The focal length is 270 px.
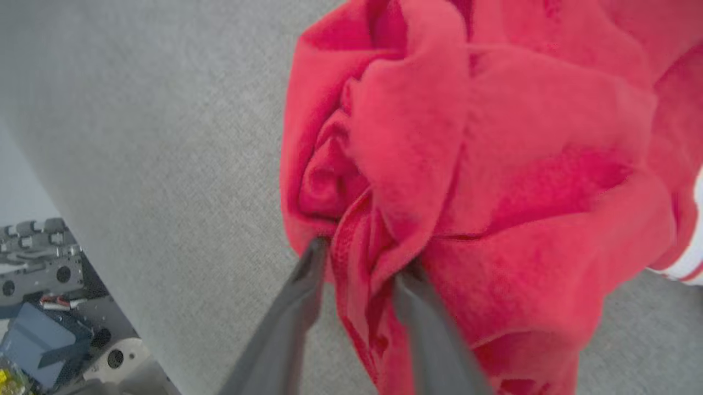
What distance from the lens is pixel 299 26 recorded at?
154mm

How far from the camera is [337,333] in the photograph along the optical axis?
5.47 inches

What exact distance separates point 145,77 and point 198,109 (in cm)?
4.7

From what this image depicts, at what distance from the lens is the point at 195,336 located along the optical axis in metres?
0.155

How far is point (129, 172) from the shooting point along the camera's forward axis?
0.167 m

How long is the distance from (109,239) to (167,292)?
0.182ft

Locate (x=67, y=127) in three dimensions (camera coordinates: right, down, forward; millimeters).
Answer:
(-196, -48, 181)

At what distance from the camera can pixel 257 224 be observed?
0.486ft

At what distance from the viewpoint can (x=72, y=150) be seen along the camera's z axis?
179 millimetres

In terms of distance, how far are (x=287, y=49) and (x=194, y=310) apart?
159 mm

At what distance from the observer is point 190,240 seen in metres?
0.156

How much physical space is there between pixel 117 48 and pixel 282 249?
0.574 ft

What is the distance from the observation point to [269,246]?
0.147 metres

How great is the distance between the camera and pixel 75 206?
17.7 cm

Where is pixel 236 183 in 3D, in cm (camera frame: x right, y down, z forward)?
(-6.3, -0.7, 15.1)

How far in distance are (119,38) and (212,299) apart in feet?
0.593

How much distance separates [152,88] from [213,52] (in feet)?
0.150

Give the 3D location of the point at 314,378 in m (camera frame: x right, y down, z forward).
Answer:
(-0.018, 0.095, 0.141)
